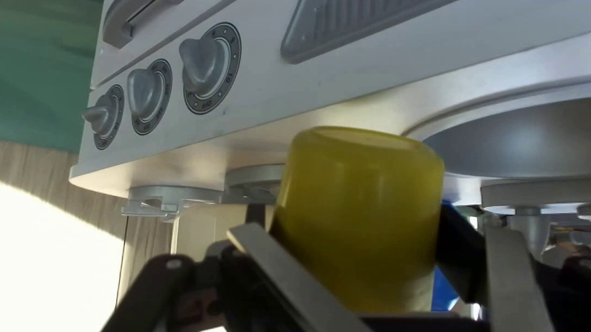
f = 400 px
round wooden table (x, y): not in view
farther object (the spot at [197, 70] | the spot at [378, 275]): the spot at [197, 70]
the yellow cup seen at [361, 203] camera range: 4.7 inches
lens-to-spot at [402, 17] distance: 6.0 inches
